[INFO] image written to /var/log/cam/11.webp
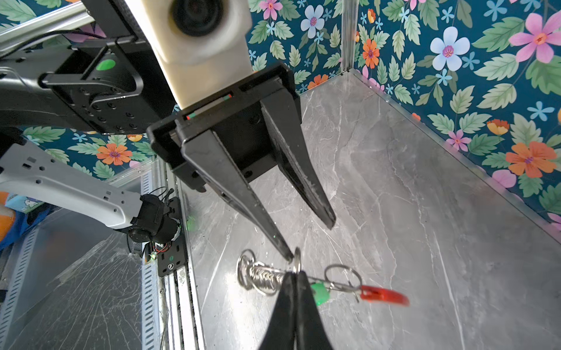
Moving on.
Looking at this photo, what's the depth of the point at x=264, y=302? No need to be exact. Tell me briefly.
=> The depth of the point at x=264, y=302 is 42 cm.
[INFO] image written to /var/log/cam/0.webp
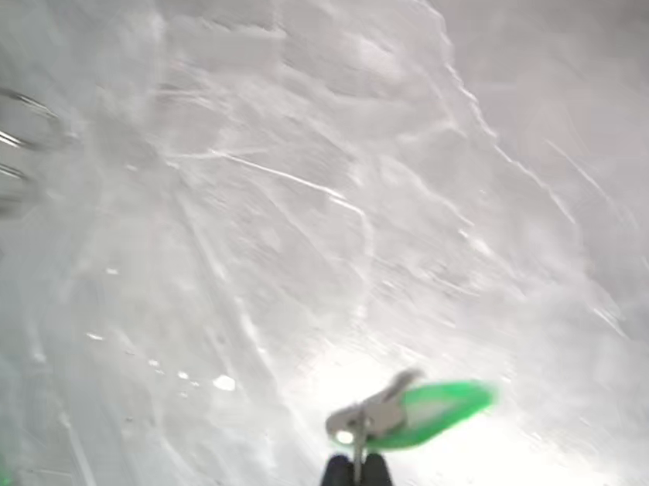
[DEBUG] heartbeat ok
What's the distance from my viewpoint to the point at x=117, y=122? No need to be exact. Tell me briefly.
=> The point at x=117, y=122 has a depth from the camera of 37 cm.
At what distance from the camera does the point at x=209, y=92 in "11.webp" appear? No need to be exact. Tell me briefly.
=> The camera is separated from the point at x=209, y=92 in "11.webp" by 13 cm.
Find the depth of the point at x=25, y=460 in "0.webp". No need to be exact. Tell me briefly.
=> The camera sees the point at x=25, y=460 in "0.webp" at a depth of 47 cm.
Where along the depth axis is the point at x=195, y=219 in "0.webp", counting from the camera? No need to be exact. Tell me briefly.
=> The point at x=195, y=219 in "0.webp" sits 34 cm from the camera.
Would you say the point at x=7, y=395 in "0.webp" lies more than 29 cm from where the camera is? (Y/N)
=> Y
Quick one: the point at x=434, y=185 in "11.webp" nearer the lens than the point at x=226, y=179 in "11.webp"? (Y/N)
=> N
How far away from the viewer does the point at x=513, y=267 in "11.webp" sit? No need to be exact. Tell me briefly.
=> The range from the camera to the point at x=513, y=267 in "11.webp" is 37 cm.
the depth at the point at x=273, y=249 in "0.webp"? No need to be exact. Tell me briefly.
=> Measured from the camera, the point at x=273, y=249 in "0.webp" is 31 cm away.
